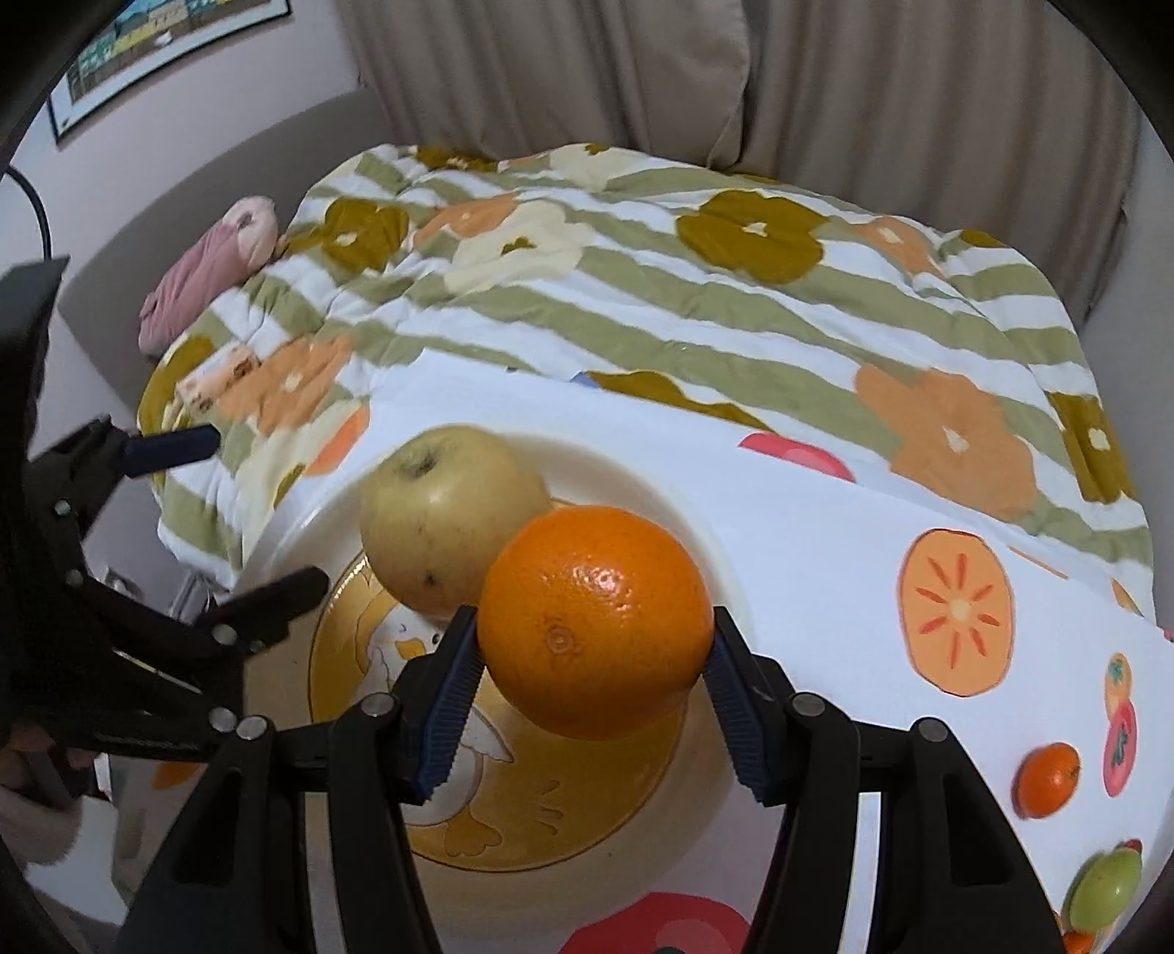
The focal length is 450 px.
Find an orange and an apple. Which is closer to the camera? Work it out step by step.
Orange: pixel (593, 610), depth ≈ 9.4 cm
Apple: pixel (454, 494), depth ≈ 13.4 cm
Depths: 9.4 < 13.4
Closer: orange
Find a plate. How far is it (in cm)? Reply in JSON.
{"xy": [544, 833], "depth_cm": 12.7}
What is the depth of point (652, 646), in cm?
9.3
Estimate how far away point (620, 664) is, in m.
0.092
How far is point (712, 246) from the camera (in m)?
0.615
